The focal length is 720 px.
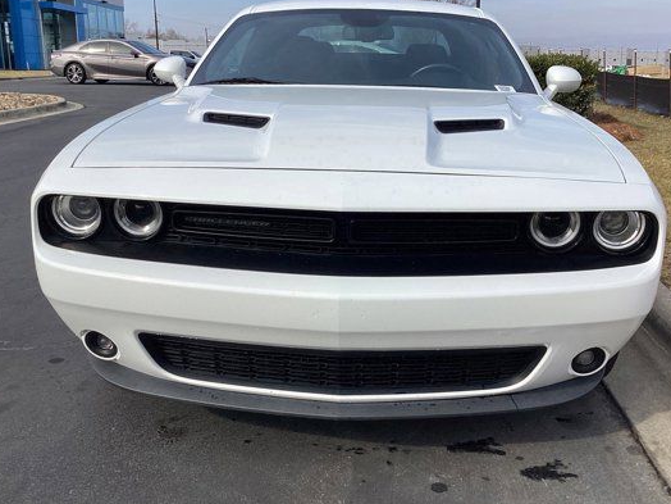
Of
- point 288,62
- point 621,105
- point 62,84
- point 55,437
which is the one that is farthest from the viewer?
point 62,84

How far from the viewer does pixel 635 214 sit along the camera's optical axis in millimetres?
2319

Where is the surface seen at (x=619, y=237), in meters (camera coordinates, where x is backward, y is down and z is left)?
(-2.35, -0.05, -0.93)

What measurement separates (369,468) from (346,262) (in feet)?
2.60

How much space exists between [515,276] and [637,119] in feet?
42.9

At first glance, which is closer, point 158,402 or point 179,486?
point 179,486

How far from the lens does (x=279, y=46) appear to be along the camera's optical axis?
12.9 ft

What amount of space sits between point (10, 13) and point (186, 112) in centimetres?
4160

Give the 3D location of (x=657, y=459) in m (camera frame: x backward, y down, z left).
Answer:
(-2.56, 0.74, -1.16)

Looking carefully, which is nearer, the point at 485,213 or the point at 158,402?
the point at 485,213

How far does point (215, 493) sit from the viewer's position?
2.39 metres

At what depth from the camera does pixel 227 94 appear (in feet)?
10.9

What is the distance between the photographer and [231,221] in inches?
89.5

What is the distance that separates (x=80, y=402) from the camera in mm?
2992

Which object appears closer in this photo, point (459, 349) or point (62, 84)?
point (459, 349)

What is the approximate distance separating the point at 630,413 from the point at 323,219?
1596 mm

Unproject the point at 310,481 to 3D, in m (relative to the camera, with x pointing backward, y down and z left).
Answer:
(-2.44, 0.78, 0.08)

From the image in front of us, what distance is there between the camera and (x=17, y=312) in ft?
13.0

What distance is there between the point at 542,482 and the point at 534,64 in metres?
13.7

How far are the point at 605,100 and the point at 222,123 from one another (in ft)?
60.1

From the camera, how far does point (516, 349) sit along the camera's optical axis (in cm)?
227

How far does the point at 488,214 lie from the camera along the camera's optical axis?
2208 millimetres

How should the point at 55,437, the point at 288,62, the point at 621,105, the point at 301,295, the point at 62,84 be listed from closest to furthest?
the point at 301,295
the point at 55,437
the point at 288,62
the point at 621,105
the point at 62,84
